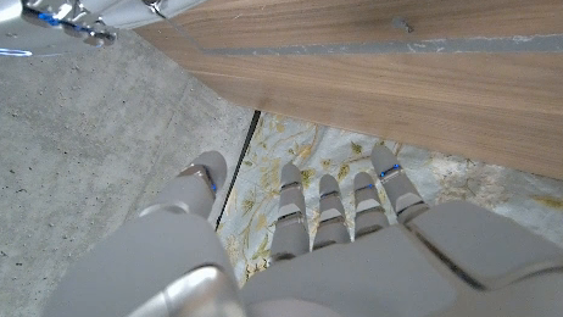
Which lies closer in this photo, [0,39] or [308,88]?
[0,39]

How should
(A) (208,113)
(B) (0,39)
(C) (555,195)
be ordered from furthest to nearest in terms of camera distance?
(A) (208,113) → (C) (555,195) → (B) (0,39)

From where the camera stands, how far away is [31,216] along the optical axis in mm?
606

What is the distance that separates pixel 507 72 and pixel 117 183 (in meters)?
0.794

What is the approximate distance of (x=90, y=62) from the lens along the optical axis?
63.5cm

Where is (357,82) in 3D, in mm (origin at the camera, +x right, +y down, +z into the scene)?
(108, -98, 388)

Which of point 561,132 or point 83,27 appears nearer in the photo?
point 83,27

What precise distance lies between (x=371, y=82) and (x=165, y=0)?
0.275m

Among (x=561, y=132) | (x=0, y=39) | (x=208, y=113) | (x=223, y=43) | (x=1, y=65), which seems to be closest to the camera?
(x=0, y=39)

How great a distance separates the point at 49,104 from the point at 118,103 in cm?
13.1

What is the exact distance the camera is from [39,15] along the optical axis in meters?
0.149

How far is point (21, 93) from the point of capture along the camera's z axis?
22.29 inches

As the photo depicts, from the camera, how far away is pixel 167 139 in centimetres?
77.8

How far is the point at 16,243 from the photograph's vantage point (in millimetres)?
597

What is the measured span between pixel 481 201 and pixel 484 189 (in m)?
0.020

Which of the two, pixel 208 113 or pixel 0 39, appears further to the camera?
pixel 208 113

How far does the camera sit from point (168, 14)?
18.0 cm

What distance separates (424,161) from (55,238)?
824mm

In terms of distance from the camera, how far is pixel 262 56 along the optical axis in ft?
1.512

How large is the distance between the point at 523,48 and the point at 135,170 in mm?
787

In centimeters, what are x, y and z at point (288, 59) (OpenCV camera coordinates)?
(1.1, -13.8, 42.5)

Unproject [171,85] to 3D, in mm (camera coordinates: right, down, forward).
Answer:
(-301, -180, 760)

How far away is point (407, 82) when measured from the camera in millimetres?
330
